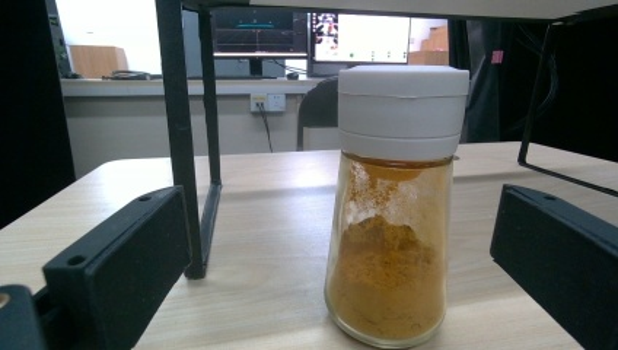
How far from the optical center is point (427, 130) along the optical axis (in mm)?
139

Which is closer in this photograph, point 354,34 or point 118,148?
point 118,148

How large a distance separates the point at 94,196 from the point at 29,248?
0.12 m

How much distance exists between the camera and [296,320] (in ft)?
0.64

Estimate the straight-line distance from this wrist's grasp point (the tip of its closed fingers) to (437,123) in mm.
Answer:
62

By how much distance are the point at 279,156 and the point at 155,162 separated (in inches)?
8.30

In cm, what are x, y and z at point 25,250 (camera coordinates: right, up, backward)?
(-25.4, -6.7, -28.3)

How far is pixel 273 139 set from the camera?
161.7cm

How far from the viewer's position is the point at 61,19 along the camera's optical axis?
9.886 ft

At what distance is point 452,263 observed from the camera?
253mm

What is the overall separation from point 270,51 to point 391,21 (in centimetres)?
73.3

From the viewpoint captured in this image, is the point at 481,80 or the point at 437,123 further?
the point at 481,80

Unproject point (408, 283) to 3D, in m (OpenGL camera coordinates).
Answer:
(0.051, -0.055, -0.161)

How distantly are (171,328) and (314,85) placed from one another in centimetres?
149.5

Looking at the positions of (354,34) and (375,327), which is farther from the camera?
(354,34)

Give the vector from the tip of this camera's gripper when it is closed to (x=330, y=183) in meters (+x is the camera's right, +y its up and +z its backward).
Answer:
(0.020, -0.003, -0.326)

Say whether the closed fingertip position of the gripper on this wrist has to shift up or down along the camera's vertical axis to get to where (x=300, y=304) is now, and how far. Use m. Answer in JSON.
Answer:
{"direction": "down", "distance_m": 0.078}

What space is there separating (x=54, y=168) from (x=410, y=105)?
4.529 feet

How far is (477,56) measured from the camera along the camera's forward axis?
4.818 feet

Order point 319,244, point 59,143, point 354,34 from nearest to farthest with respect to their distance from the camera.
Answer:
point 319,244
point 59,143
point 354,34

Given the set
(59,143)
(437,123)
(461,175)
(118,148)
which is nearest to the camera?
(437,123)

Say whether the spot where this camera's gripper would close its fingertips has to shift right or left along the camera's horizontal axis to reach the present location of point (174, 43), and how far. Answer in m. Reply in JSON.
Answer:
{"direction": "left", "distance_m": 0.093}

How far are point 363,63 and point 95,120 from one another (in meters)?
1.44

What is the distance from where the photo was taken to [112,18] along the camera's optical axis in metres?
3.05

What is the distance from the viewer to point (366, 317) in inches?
6.67

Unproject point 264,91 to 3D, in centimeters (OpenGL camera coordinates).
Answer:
(-21.3, 40.6, -152.9)

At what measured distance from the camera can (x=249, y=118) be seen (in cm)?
156.3
